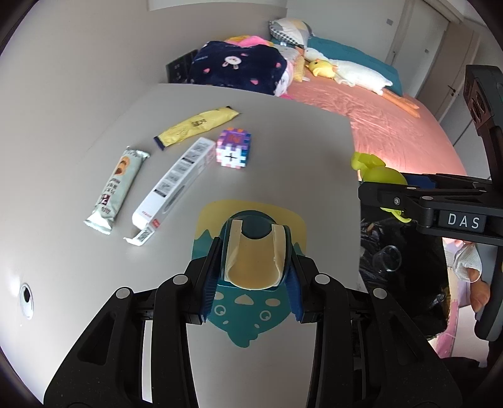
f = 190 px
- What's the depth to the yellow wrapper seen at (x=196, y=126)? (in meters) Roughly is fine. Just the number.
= 0.29
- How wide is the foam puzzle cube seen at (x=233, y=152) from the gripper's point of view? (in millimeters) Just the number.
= 44
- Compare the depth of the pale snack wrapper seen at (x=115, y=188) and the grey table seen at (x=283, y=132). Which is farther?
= grey table
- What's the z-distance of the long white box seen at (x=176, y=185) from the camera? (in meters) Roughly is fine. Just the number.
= 0.21
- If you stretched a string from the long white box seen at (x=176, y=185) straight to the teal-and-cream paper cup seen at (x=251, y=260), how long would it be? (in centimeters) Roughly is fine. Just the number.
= 16
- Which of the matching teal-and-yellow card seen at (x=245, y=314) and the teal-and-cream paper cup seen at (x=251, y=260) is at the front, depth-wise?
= teal-and-cream paper cup
